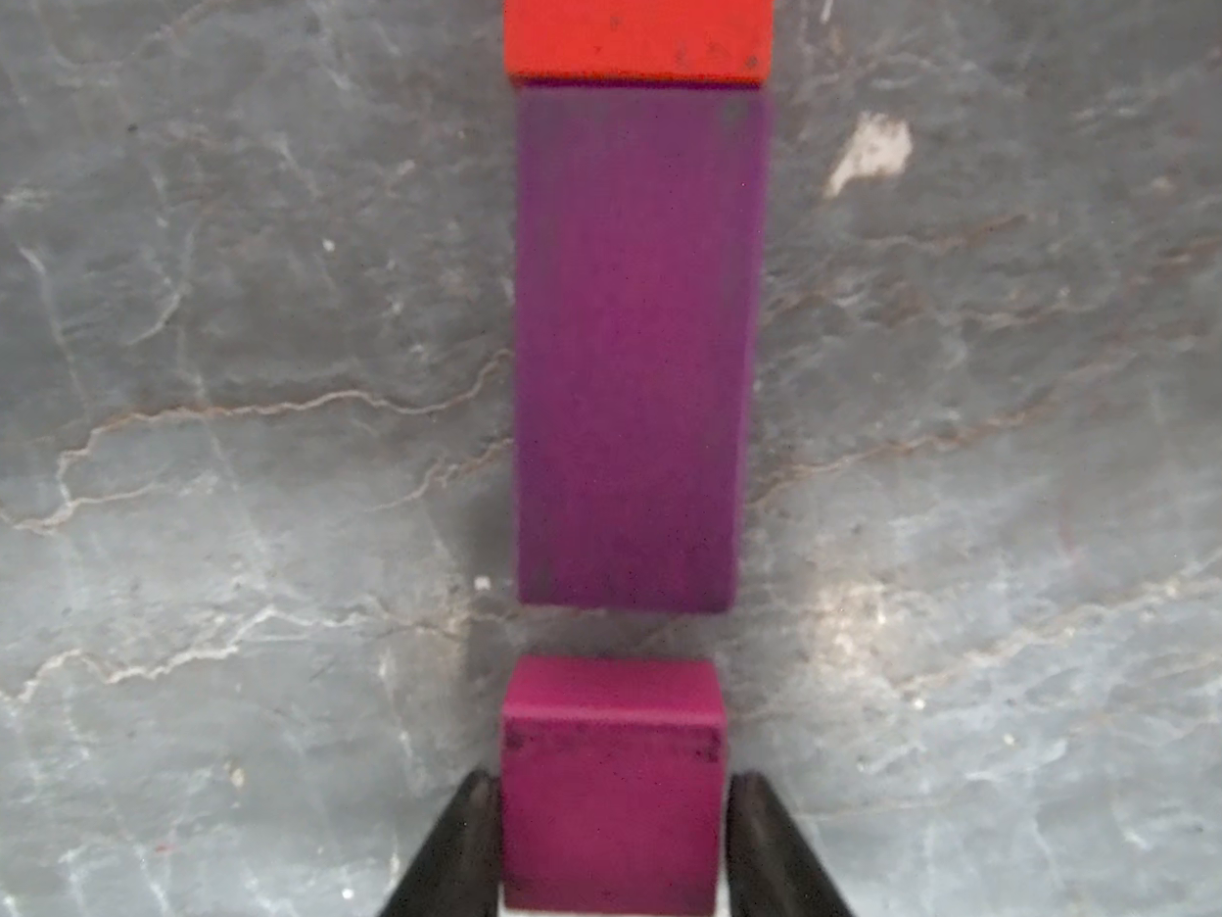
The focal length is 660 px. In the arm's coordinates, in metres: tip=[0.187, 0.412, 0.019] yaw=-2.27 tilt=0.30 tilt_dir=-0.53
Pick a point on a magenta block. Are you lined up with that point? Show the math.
Magenta block: at (614, 748)
Going straight down, the gripper lands at: (633, 801)
Error right in the picture ≈ -0.002 m
Error up in the picture ≈ 0.012 m
Picture right, in the arm's axes = (cos(yaw), sin(yaw)) = (cos(-2.27), sin(-2.27)) = (-0.644, -0.765)
Picture up, in the arm's axes = (-sin(yaw), cos(yaw)) = (0.765, -0.644)
Move = error right × picture right + error up × picture up = -0.002 × (-0.644, -0.765) + 0.012 × (0.765, -0.644) = (0.010, -0.006) m
New position = tip + move = (0.187, 0.412) + (0.010, -0.006) = (0.197, 0.406) m
Distance to move = √(0.010² + (-0.006)²) = 0.012 m
Lined up (within 0.02 m)? 0.012 < 0.02, so yes
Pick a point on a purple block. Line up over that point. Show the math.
Purple block: at (640, 165)
Going straight down, the gripper lands at: (633, 801)
Error right in the picture ≈ 0.000 m
Error up in the picture ≈ 0.081 m
Picture right, in the arm's axes = (cos(yaw), sin(yaw)) = (cos(-2.27), sin(-2.27)) = (-0.644, -0.765)
Picture up, in the arm's axes = (-sin(yaw), cos(yaw)) = (0.765, -0.644)
Move = error right × picture right + error up × picture up = 0.000 × (-0.644, -0.765) + 0.081 × (0.765, -0.644) = (0.062, -0.052) m
New position = tip + move = (0.187, 0.412) + (0.062, -0.052) = (0.249, 0.360) m
Distance to move = √(0.062² + (-0.052)²) = 0.081 m
Lined up before moving (within 0.02 m)? 0.081 ≥ 0.02, so no
